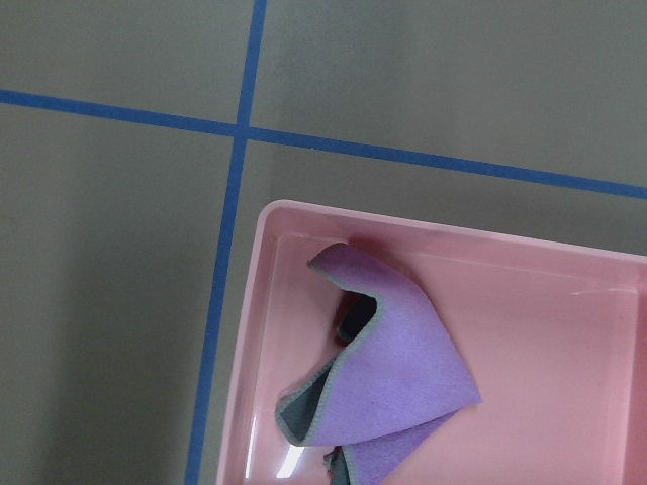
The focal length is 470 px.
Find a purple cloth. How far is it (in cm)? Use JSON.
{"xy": [398, 381], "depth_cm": 31.8}
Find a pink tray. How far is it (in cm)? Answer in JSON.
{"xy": [544, 318], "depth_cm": 37.7}
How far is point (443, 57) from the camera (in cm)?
38.6
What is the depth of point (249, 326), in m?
0.272
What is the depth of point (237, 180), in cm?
36.4
